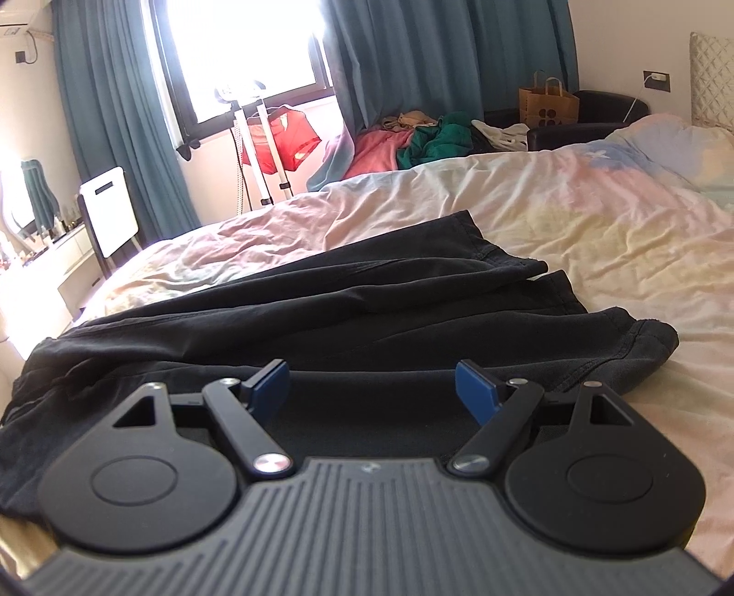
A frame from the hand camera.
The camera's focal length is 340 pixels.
* **straight-line distance the spot at pixel (231, 256) to the spot at pixel (628, 255) (inches):** 28.1
* **straight-line distance the spot at pixel (91, 186) to the spot at pixel (571, 69) (inches):** 100.3
* **straight-line distance the spot at pixel (106, 136) to the spot at pixel (208, 532) (inches):** 93.6
* **depth reading for the spot at pixel (571, 69) (inches):** 57.2
* **farther one between the spot at pixel (106, 136) and the spot at pixel (102, 266):** spot at pixel (106, 136)
* **measured depth of the spot at pixel (231, 256) (inches):** 25.6
* **nearer the camera, the spot at pixel (628, 255) or the spot at pixel (91, 186):** spot at pixel (628, 255)
